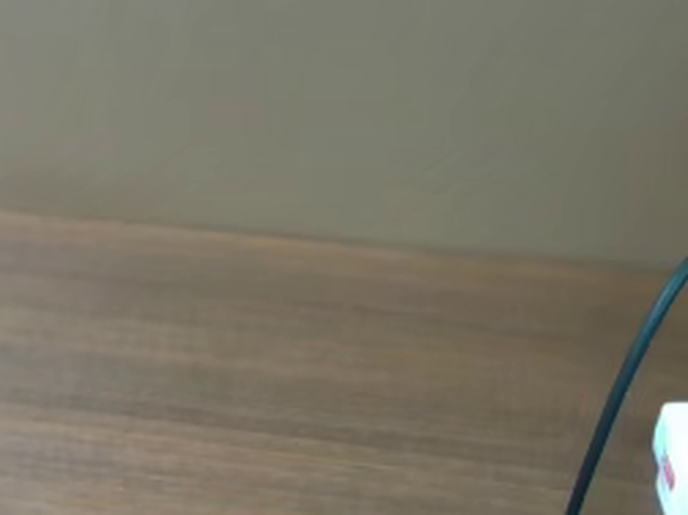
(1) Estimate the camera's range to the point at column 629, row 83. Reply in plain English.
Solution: 582 mm, roughly.
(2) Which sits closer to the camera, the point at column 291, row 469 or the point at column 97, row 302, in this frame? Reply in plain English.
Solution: the point at column 291, row 469
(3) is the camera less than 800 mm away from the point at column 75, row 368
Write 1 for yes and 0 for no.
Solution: 1
